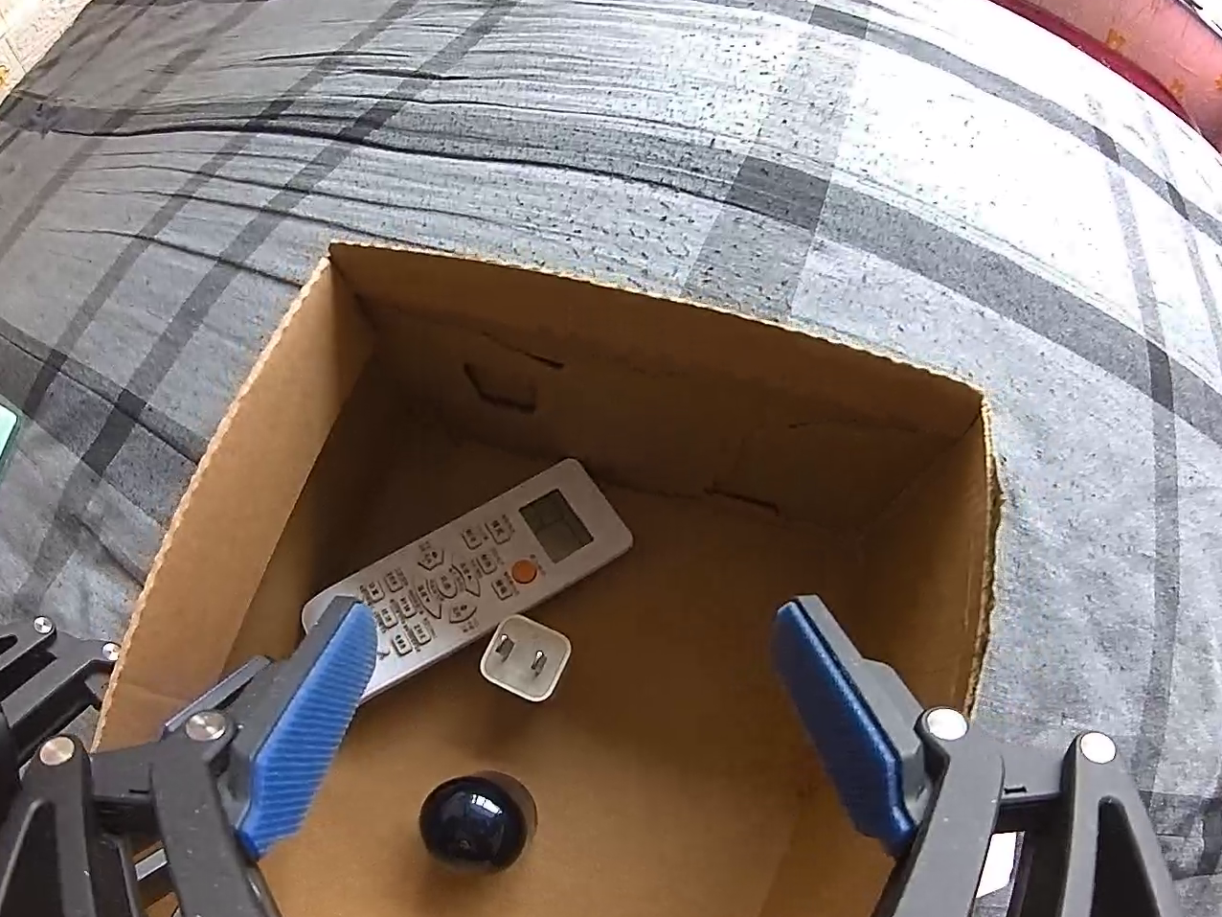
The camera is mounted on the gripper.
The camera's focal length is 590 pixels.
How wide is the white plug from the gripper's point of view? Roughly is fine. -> Just about 27 millimetres.
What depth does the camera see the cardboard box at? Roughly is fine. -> Looks like 179 millimetres.
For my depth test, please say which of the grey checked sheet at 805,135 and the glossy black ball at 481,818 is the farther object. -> Probably the grey checked sheet.
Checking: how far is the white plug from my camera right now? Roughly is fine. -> The depth is 198 millimetres.
